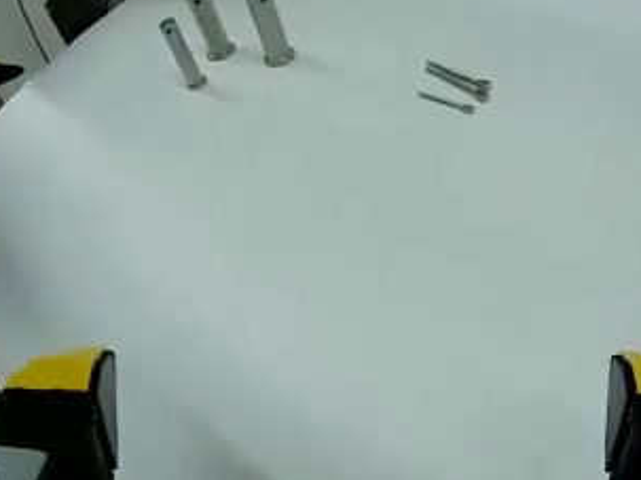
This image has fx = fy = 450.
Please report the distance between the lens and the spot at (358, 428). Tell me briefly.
The spot at (358, 428) sits about 7 in away.

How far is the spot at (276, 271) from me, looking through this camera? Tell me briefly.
Estimated at 9 in.

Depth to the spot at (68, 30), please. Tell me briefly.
About 82 in.

